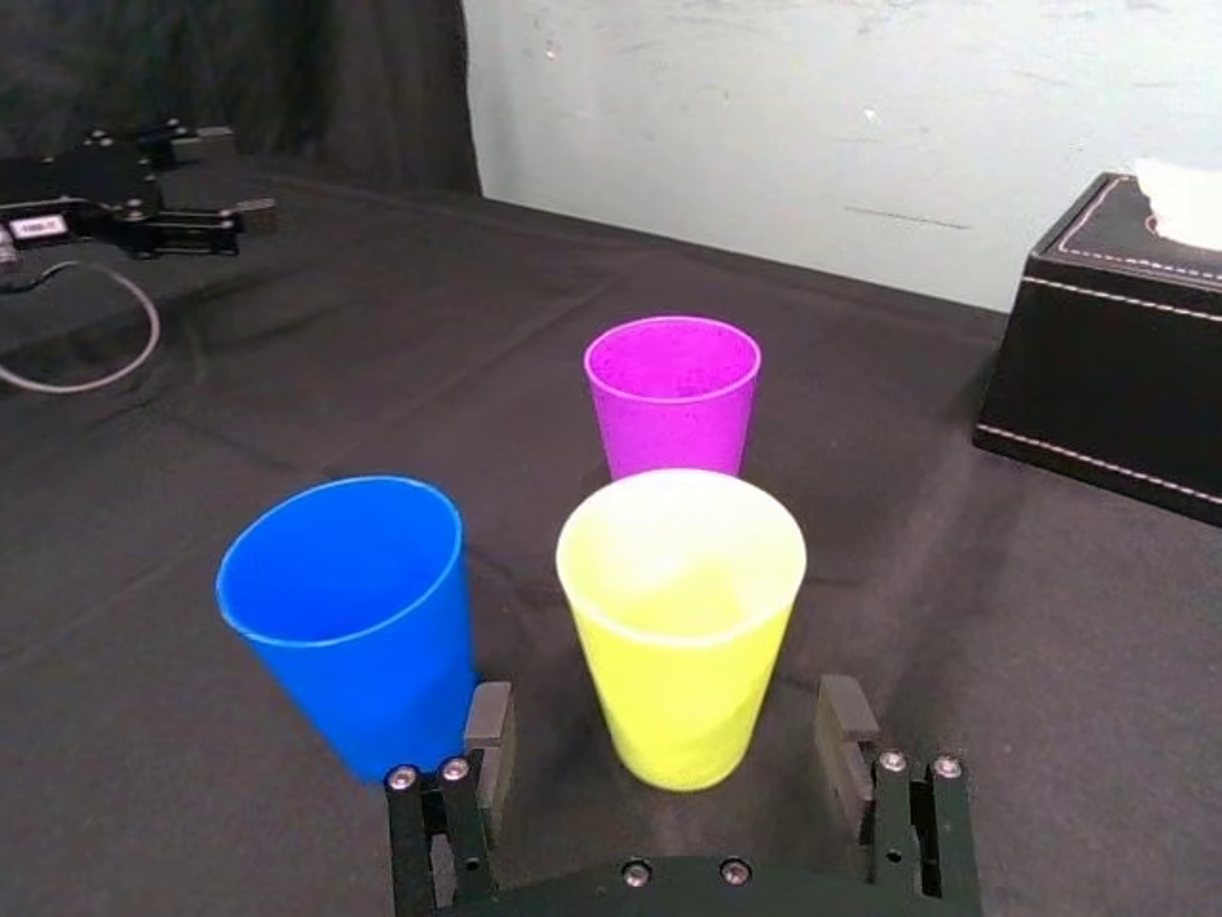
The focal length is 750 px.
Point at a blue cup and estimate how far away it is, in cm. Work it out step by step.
Pixel: (340, 587)
Edge pixels: (333, 484), (357, 777)
Apparent size = sqrt((357 - 333)^2 + (777 - 484)^2) = 294 px
Real size ≈ 9.0 cm
Distance from the camera = focal length * real size / apparent size = 750 * 9.0 / 294 = 23.0 cm
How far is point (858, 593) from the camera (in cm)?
28.8
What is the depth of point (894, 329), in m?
0.451
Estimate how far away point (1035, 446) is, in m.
0.336
